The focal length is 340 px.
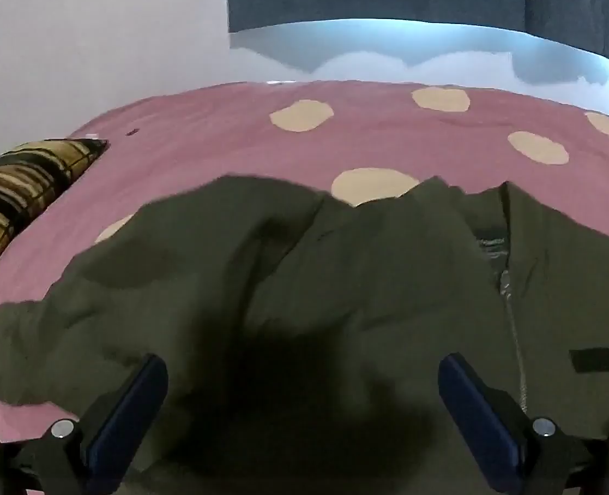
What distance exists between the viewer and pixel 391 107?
56.8 centimetres

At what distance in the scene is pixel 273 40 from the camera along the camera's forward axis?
0.821 meters

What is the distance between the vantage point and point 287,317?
269 millimetres

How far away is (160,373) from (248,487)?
136 mm

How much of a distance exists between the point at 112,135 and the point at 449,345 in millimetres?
859

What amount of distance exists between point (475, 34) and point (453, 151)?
501mm

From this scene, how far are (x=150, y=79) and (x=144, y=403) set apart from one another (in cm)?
117.5

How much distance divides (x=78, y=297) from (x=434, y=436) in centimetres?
28.1

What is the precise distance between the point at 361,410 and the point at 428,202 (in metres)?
0.222

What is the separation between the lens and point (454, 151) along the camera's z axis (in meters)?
0.449

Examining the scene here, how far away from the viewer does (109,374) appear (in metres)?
0.214

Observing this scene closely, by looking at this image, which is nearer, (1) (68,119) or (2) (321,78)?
(2) (321,78)

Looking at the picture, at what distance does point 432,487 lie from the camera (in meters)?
0.163

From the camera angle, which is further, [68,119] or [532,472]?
[68,119]

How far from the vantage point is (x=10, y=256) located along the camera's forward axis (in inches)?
16.80

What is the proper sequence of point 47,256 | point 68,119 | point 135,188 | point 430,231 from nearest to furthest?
point 430,231, point 47,256, point 135,188, point 68,119

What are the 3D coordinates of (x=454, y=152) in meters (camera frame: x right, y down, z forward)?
(0.218, -0.140, 0.446)

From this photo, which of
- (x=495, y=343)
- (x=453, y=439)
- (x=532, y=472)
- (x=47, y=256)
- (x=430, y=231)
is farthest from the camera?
(x=47, y=256)

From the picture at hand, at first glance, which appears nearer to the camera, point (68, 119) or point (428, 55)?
point (428, 55)

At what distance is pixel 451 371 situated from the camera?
98mm

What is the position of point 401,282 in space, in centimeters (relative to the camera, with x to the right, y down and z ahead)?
(8.2, 2.9, 27.8)

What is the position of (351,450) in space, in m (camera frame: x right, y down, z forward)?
(0.031, 0.132, 0.191)

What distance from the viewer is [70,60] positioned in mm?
893
